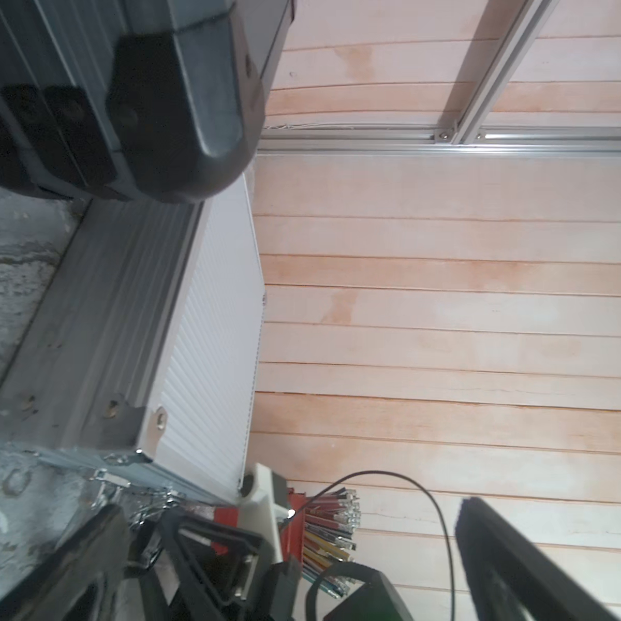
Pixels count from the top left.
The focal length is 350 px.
Query: Robot, is the ribbed silver case at pixel x=124, y=393 under 0.04 m from your finger tips?
Result: nope
